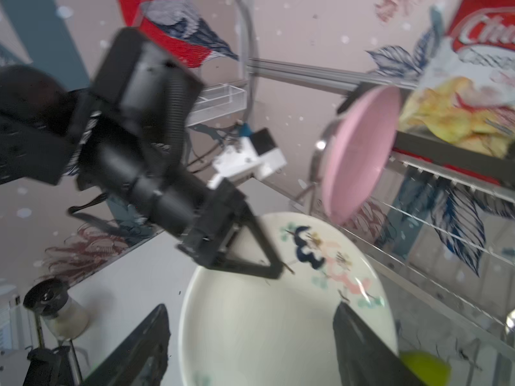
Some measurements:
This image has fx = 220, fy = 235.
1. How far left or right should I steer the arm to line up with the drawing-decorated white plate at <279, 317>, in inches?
1.1 in right
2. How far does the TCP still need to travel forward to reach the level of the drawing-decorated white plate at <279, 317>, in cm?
approximately 7.6 cm
